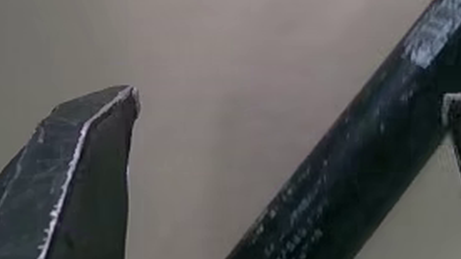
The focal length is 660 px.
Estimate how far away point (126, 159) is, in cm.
10.0
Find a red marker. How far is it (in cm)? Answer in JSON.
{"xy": [368, 156], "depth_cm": 11.9}
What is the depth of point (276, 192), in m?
0.130
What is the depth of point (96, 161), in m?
0.076
